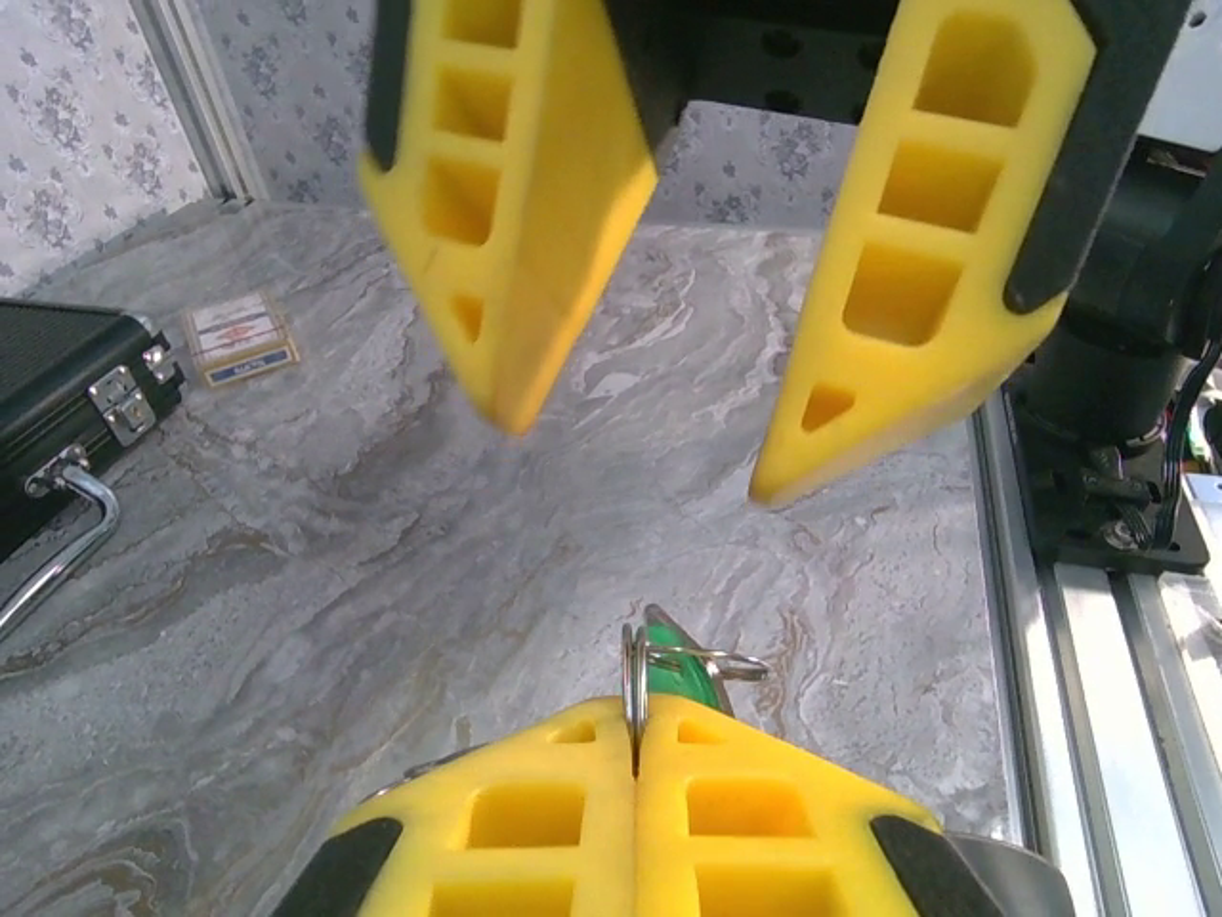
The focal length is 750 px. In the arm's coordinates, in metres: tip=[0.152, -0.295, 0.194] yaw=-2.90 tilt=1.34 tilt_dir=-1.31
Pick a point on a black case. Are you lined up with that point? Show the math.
Black case: pixel (90, 377)
Spot straight below the gripper: below the picture
Offset right in the picture ~ -0.296 m
Offset up in the picture ~ 0.282 m
Picture right, in the arm's axes = (cos(yaw), sin(yaw)) = (cos(-2.90), sin(-2.90)) = (-0.971, -0.239)
Picture up, in the arm's axes = (-sin(yaw), cos(yaw)) = (0.239, -0.971)
Move = offset right * picture right + offset up * picture up = -0.296 * (-0.971, -0.239) + 0.282 * (0.239, -0.971) = (0.355, -0.203) m
New position = tip + move = (0.152, -0.295) + (0.355, -0.203) = (0.507, -0.498) m
Length of the move = sqrt(0.355**2 + (-0.203)**2) = 0.409 m
Lined up (within 0.02 m)? 0.409 >= 0.02, so no
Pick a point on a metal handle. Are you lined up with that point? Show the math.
Metal handle: pixel (65, 476)
Spot straight below the gripper: below the picture
Offset right in the picture ~ -0.299 m
Offset up in the picture ~ 0.235 m
Picture right, in the arm's axes = (cos(yaw), sin(yaw)) = (cos(-2.90), sin(-2.90)) = (-0.971, -0.239)
Picture up, in the arm's axes = (-sin(yaw), cos(yaw)) = (0.239, -0.971)
Move = offset right * picture right + offset up * picture up = -0.299 * (-0.971, -0.239) + 0.235 * (0.239, -0.971) = (0.346, -0.157) m
New position = tip + move = (0.152, -0.295) + (0.346, -0.157) = (0.498, -0.452) m
Length of the move = sqrt(0.346**2 + (-0.157)**2) = 0.380 m
Lined up (within 0.02 m)? 0.380 >= 0.02, so no
